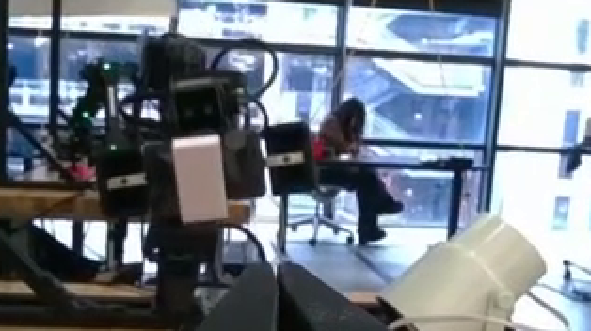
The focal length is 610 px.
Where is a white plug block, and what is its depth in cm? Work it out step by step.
Location: (196, 149)
Endpoints: (195, 137), (203, 220)
Span in pixels = √((203 - 195)² + (220 - 137)²) = 83 px
True span ≈ 6.3 cm
Depth = focal length × true span / span in pixels = 610 × 6.3 / 83 = 46.3 cm
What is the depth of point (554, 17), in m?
4.566
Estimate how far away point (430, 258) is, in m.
0.641
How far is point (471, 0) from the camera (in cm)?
449.5
